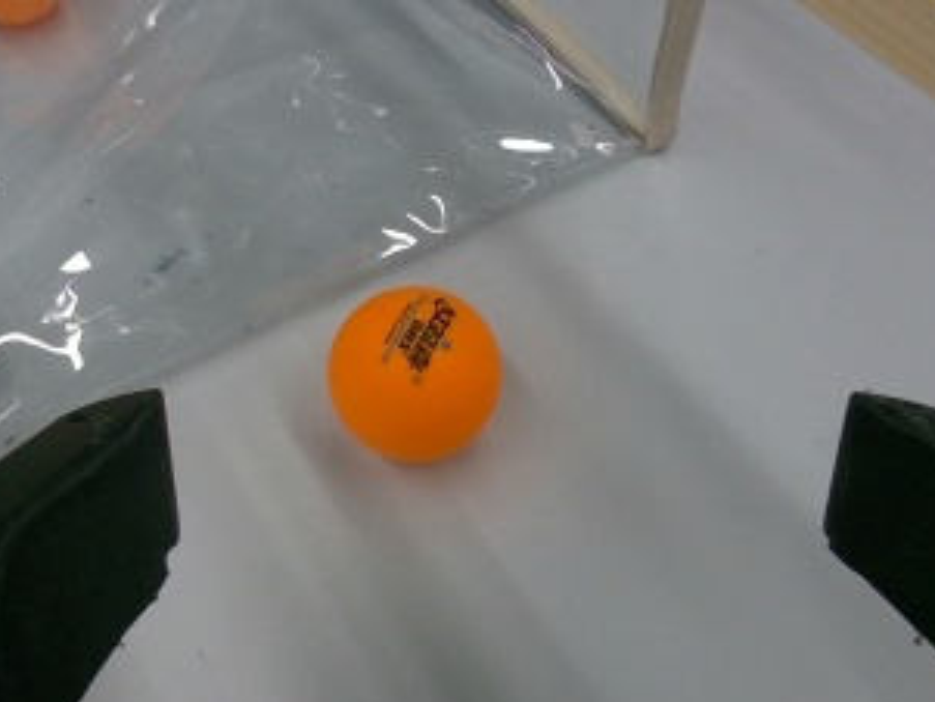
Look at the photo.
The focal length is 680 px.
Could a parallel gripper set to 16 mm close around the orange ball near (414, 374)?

Nope

